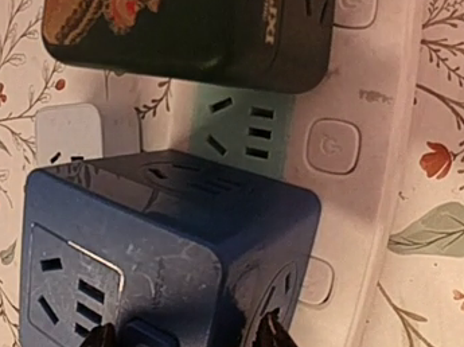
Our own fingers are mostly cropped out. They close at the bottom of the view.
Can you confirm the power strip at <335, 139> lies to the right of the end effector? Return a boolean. True
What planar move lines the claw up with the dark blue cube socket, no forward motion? Roughly 0.3 cm left and 2.7 cm up.
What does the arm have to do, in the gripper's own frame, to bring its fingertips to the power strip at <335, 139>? Shift 4.2 cm right, 2.6 cm up and 4.7 cm forward.
